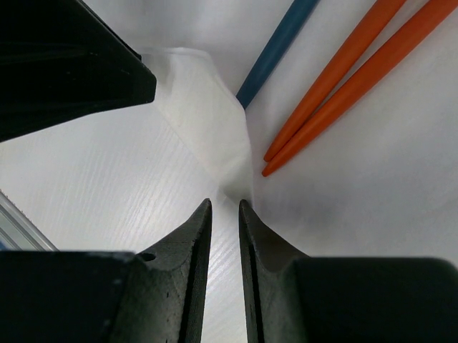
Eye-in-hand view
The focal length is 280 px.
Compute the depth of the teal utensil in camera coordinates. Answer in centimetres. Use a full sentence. In camera coordinates, the teal utensil has a depth of 11.7 cm.
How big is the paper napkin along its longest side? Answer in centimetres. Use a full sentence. The physical length of the paper napkin comes to roughly 8.9 cm.
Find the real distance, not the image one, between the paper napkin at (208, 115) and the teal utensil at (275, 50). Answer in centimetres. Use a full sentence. The real-world distance between the paper napkin and the teal utensil is approximately 4.6 cm.
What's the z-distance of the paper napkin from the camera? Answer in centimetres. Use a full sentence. The camera is separated from the paper napkin by 14.4 cm.
